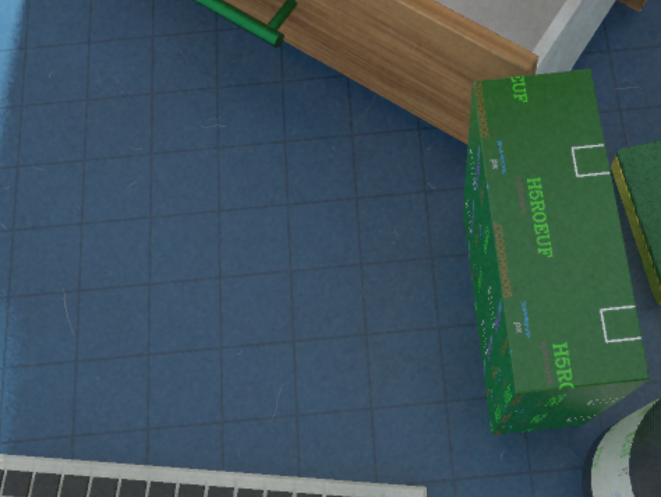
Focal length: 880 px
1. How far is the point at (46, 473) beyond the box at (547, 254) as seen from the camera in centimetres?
18.8 centimetres
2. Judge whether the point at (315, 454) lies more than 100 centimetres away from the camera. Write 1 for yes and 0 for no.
0
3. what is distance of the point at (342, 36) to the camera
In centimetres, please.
60.4 centimetres
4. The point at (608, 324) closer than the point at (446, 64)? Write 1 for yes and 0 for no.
1
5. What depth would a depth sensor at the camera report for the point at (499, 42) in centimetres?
49.4 centimetres
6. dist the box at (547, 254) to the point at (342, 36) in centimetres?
26.1 centimetres
